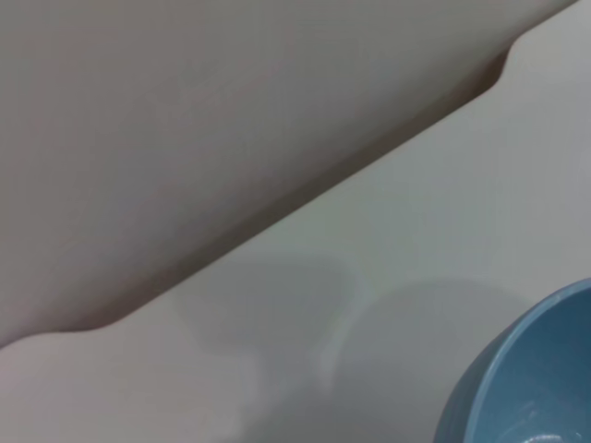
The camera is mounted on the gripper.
Q1. Check whether pixel 472,128 lies at a greater depth than pixel 155,221.
A1. Yes.

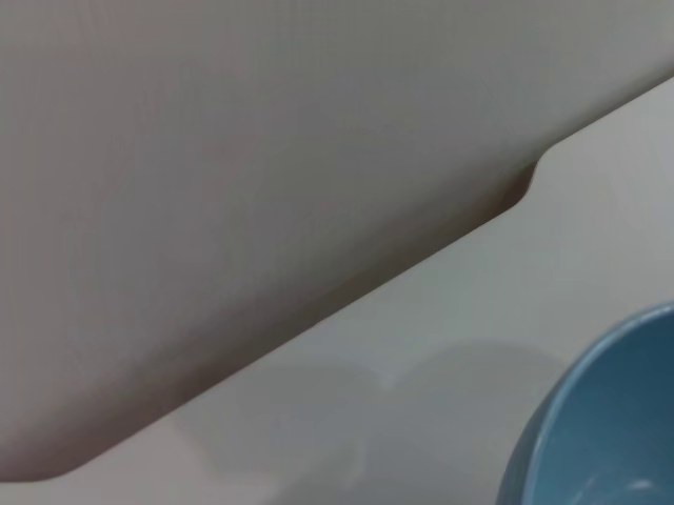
Q2. Check whether pixel 480,421 lies at a greater depth than the notch seen at 527,182.
A2. No.

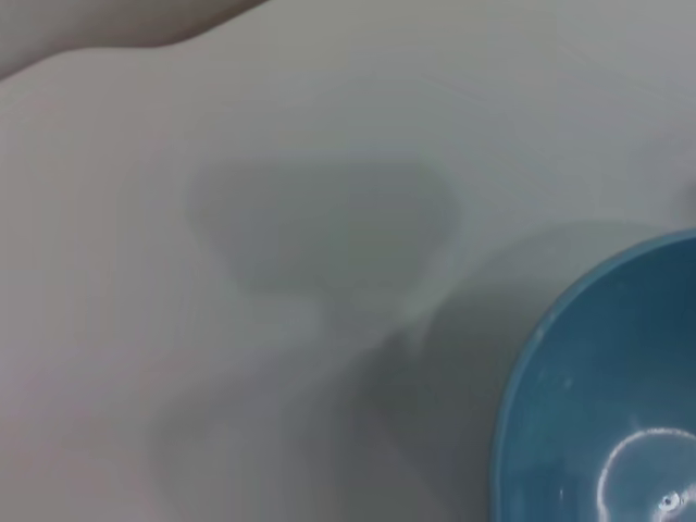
Q3. Check whether pixel 61,149 lies at a greater depth than pixel 159,443.
A3. Yes.

